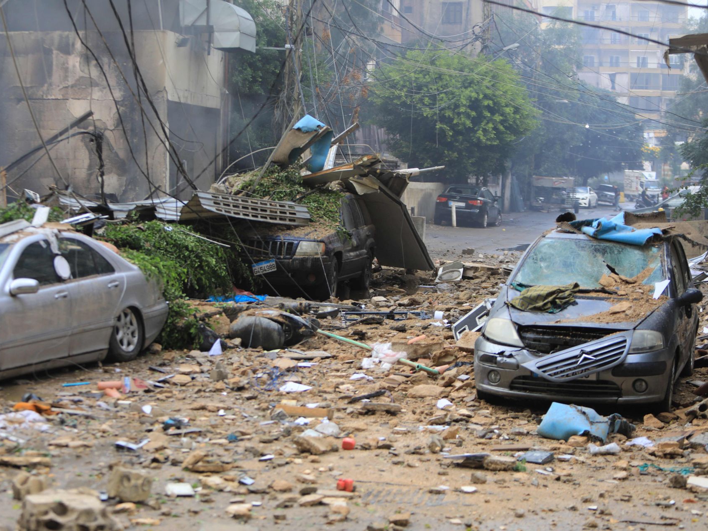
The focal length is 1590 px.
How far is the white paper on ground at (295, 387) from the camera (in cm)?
1513.3
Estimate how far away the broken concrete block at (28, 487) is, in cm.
833.6
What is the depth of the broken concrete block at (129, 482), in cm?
858.6
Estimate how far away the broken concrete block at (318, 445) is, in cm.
1114.8
